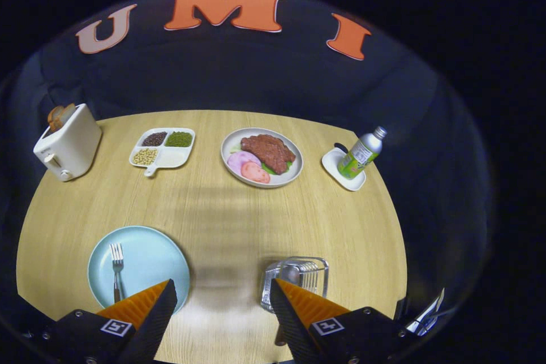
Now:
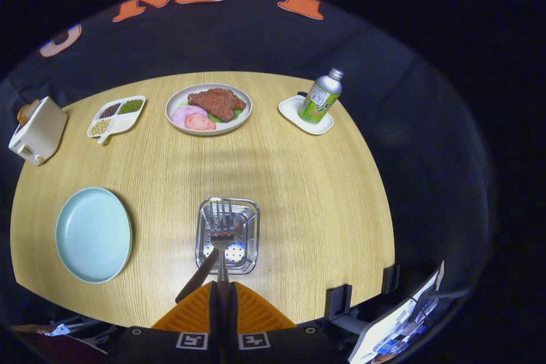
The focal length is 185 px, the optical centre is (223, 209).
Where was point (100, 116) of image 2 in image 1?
[144, 143]
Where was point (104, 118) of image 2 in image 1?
[149, 146]
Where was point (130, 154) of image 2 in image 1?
[183, 195]
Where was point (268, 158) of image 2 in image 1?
[316, 215]
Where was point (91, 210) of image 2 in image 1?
[139, 251]
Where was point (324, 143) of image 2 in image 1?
[358, 199]
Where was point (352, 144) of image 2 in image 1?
[379, 197]
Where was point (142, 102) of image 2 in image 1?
[192, 137]
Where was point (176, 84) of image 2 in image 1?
[223, 122]
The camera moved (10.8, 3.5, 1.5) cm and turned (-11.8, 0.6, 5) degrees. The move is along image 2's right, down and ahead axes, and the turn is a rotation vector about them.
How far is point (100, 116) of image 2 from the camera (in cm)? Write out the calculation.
Match in image 1: (144, 143)
Lens distortion: too large to triangulate
Estimated depth ≈ 37.1 cm
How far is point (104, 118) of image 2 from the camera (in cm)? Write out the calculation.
Match in image 1: (149, 146)
Lens distortion: too large to triangulate
Estimated depth ≈ 36.8 cm
